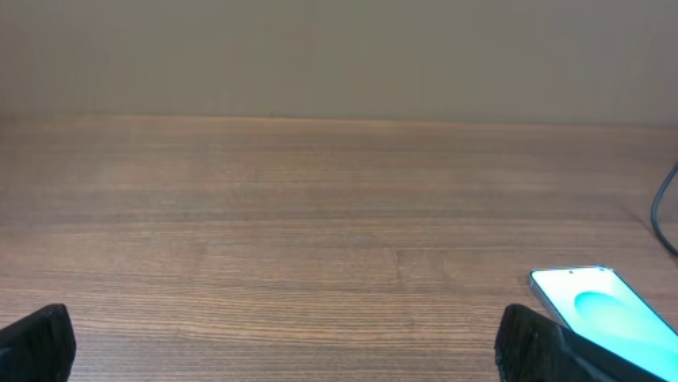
For alignment with the phone, what lateral step should the arm take (inches)? Reply in plain English.
Answer: Roughly 9 inches to the right for the phone.
How far forward along the gripper's axis does the phone sit relative to the gripper's fingertips (inches)? Reply in plain English.
Answer: About 7 inches, forward only.
